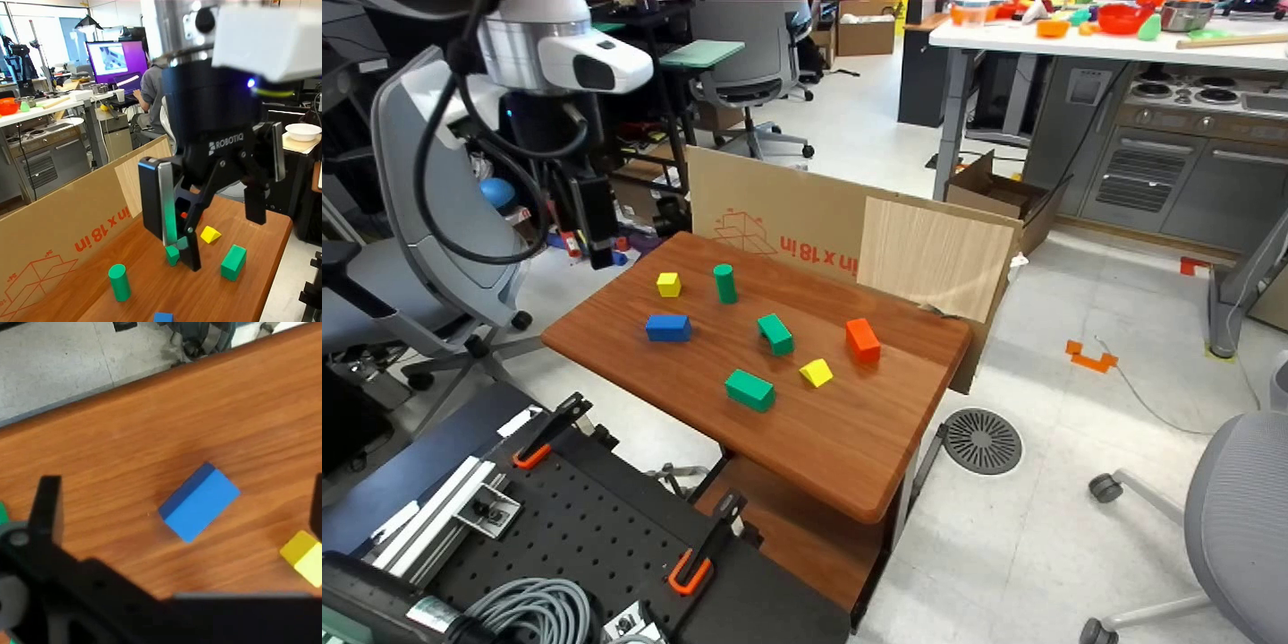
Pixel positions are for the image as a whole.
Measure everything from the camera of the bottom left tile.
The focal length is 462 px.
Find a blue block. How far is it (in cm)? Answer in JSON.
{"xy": [199, 502], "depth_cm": 36.4}
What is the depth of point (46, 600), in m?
0.10
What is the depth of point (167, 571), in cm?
40.8
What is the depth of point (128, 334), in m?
1.07
